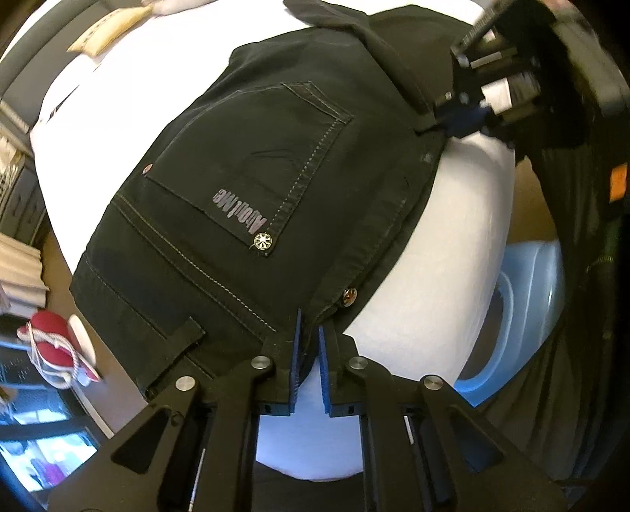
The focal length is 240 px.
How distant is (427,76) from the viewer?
18.6 cm

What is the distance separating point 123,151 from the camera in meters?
0.256

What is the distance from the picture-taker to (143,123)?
272 millimetres
